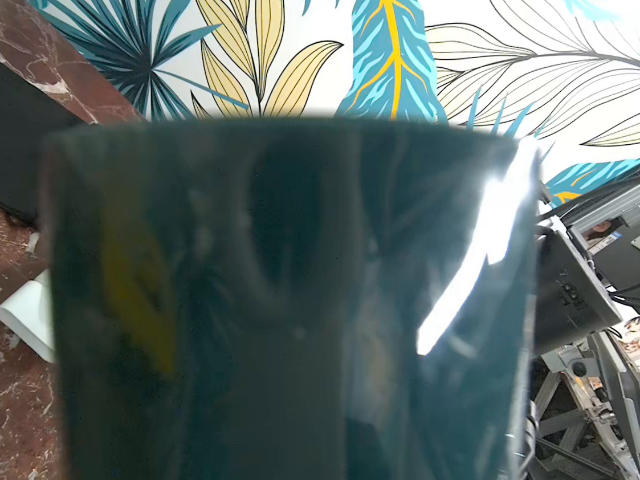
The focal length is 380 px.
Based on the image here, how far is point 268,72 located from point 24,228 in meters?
0.469

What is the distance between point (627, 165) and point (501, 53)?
30.8 cm

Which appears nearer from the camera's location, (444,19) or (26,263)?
(26,263)

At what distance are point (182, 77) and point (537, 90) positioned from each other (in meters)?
0.628

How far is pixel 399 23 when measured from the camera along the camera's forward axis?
0.655m

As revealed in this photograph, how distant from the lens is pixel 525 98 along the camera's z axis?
0.700 metres

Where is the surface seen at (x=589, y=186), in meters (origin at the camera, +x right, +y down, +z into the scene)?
(0.494, -0.091, 0.772)

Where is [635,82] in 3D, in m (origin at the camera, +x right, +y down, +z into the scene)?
(0.499, -0.233, 0.678)

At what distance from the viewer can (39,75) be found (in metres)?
0.549

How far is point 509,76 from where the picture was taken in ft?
2.247

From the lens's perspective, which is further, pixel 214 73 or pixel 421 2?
pixel 214 73

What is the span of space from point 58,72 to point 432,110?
631mm

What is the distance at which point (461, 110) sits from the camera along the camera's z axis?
0.716 meters

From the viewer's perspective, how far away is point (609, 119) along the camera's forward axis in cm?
71.0

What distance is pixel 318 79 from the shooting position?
0.704 metres

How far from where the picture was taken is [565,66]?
67.2 cm

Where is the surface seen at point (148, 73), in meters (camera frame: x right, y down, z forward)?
(-0.334, -0.298, 0.721)

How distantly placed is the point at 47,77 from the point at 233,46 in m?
0.305

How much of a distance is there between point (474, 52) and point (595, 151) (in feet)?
0.929

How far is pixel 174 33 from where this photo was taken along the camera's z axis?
0.684 m
